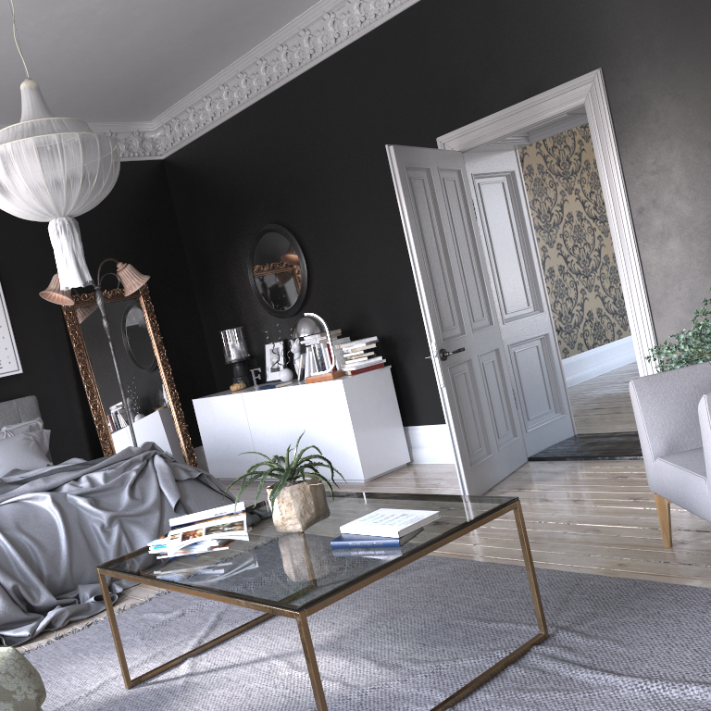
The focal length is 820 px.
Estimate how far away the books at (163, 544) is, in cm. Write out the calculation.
Edge pixels: (148, 546), (218, 540)
True size ≈ 29.3 cm
Apparent size = √((218 − 148)² + (546 − 540)²) = 70 px
Distance = focal length × true size / apparent size = 820 × 29.3 / 70 = 343.2 cm
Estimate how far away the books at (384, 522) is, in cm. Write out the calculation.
Edge pixels: (340, 531), (439, 512)
True size ≈ 36.6 cm
Apparent size = √((439 − 340)² + (531 − 512)²) = 101 px
Distance = focal length × true size / apparent size = 820 × 36.6 / 101 = 297.1 cm
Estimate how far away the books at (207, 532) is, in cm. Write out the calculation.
Edge pixels: (167, 538), (246, 520)
True size ≈ 33.4 cm
Apparent size = √((246 − 167)² + (538 − 520)²) = 81 px
Distance = focal length × true size / apparent size = 820 × 33.4 / 81 = 338.1 cm
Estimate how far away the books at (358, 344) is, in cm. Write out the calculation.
Edge pixels: (342, 345), (378, 340)
True size ≈ 31.0 cm
Apparent size = √((378 − 342)² + (345 − 340)²) = 36 px
Distance = focal length × true size / apparent size = 820 × 31.0 / 36 = 706.1 cm
